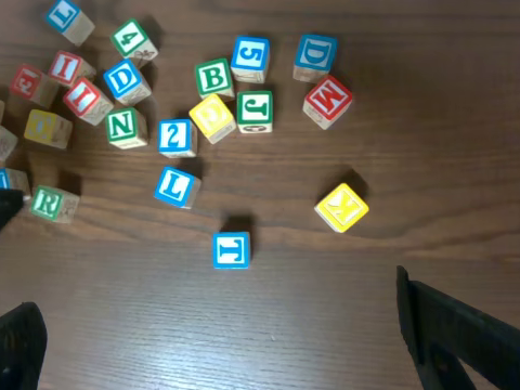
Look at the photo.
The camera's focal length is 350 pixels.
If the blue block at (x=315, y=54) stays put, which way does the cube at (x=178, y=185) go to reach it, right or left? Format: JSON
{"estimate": "right"}
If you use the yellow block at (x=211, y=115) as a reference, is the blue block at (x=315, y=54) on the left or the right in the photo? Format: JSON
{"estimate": "right"}
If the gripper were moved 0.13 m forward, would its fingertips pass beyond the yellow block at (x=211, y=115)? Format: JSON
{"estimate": false}
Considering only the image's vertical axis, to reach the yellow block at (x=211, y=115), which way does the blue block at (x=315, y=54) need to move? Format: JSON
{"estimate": "down"}
